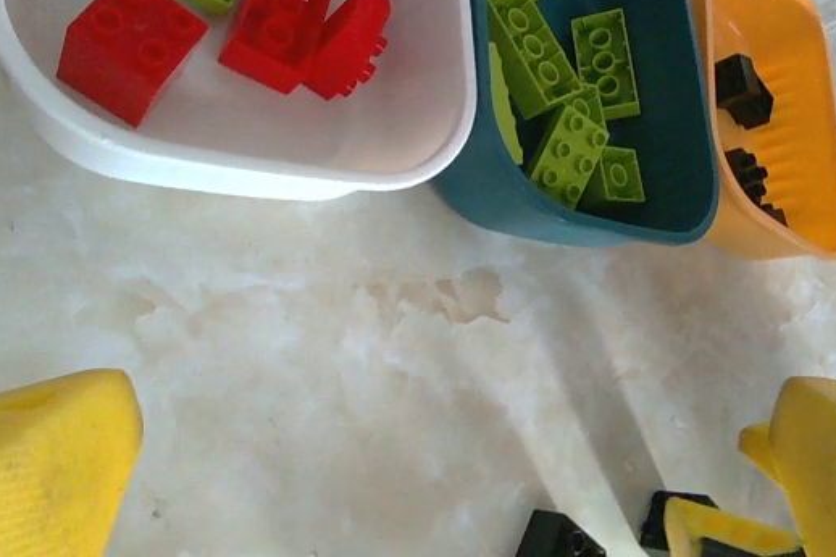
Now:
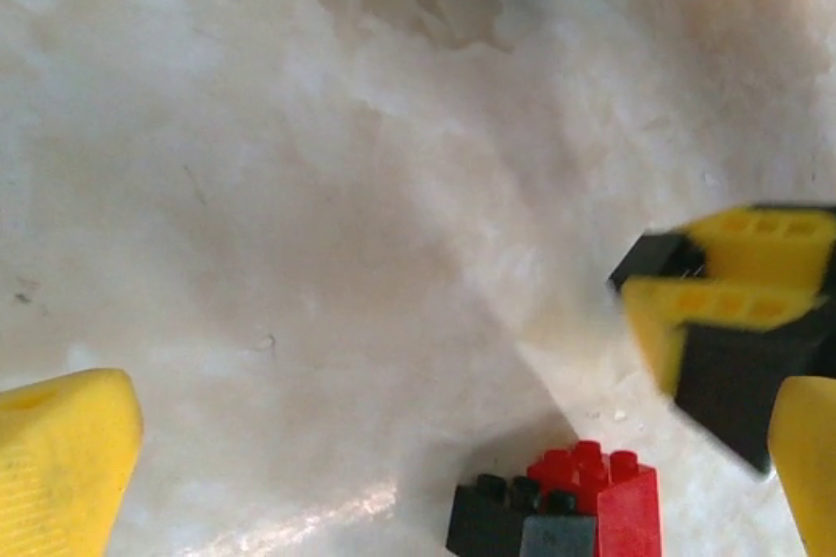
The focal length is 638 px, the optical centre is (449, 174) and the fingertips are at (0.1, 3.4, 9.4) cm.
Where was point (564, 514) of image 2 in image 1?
out of view
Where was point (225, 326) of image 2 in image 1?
[283, 542]
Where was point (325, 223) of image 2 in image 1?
[360, 461]
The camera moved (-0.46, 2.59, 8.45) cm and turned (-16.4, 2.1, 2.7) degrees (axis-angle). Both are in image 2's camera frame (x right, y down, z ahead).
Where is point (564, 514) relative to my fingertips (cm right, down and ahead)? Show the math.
Match in image 1: out of view, so can't triangulate
Depth by eye ≈ 19.1 cm
Right of the camera = (x - centre x) · depth / focal length = (564 - 449) · 19.1 / 638 = 3.4 cm
Down from the camera = (y - centre y) · depth / focal length = (514 - 174) · 19.1 / 638 = 10.2 cm
Offset = (right, down, depth) - fingertips = (3.4, 10.2, 19.1) - (0.1, 3.4, 9.4) = (3.3, 6.8, 9.7) cm
Between the fingers? no
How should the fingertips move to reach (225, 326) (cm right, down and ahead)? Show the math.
Match in image 1: (283, 542)
Lens distortion: small
Without the rotation = (283, 542) rotated by (16.4, -2.1, -2.7) degrees = (289, 337)
Shift in x = 289 - 225 = 64 px
Pixels from centre = 289 - 449 = -160 px
Depth = (focal length · move right - pixels from centre · move ahead) / shift = (638 · (-0.46) - (-160) · 8.45) / 64 = (-293.48 - (-1352)) / 64 = 1058.52 / 64 = 16.5 cm
Right of the camera = (x - centre x) · depth / focal length = (225 - 449) · 16.5 / 638 = -5.8 cm
Down from the camera = (y - centre y) · depth / focal length = (326 - 174) · 16.5 / 638 = 3.9 cm
Offset = (right, down, depth) - fingertips = (-5.8, 3.9, 16.5) - (0.1, 3.4, 9.4) = (-5.9, 0.5, 7.1) cm
Between the fingers? no
